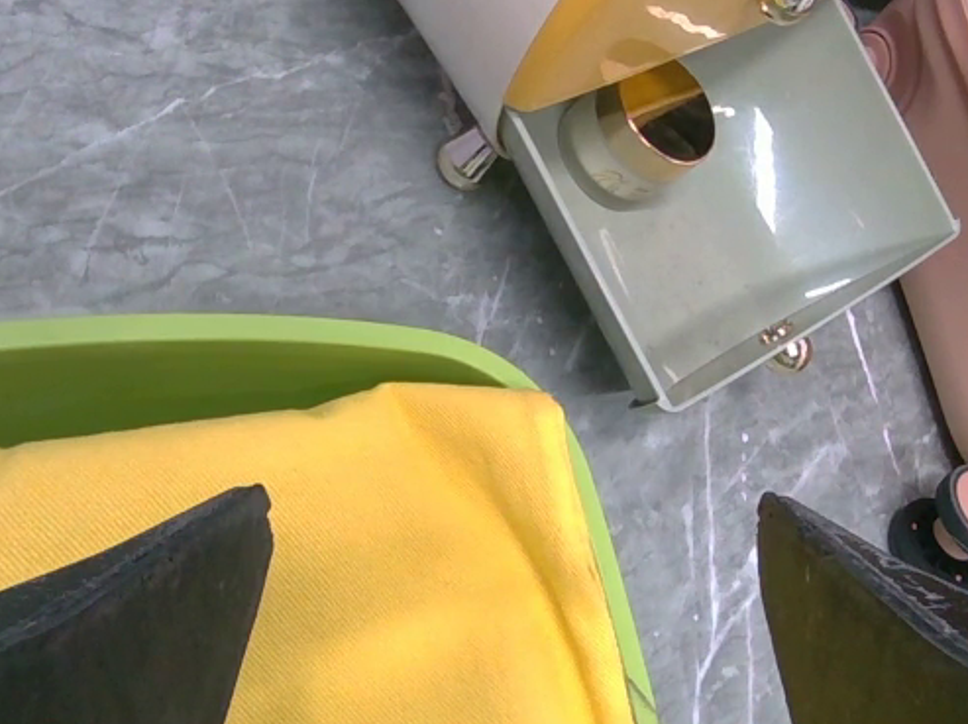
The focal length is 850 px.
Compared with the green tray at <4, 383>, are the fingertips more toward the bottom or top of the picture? bottom
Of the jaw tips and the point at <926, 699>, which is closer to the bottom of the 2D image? the point at <926, 699>
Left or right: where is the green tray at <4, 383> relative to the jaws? left
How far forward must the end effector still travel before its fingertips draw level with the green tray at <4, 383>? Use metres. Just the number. 0.065
